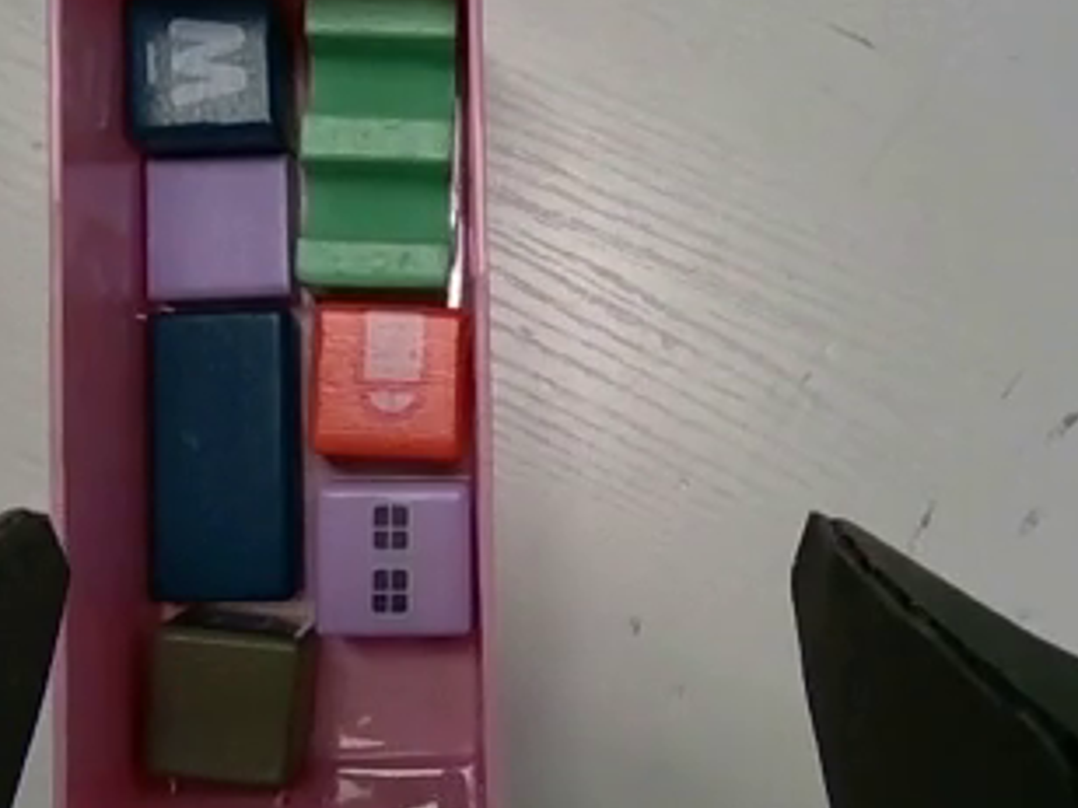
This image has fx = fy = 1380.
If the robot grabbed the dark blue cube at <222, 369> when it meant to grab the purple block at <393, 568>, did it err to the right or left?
left
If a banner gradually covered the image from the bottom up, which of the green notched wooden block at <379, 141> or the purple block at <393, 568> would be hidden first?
the purple block
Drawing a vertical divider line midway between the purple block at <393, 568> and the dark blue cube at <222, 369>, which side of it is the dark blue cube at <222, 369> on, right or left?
left
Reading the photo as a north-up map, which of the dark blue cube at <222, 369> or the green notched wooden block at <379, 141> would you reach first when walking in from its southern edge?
the dark blue cube
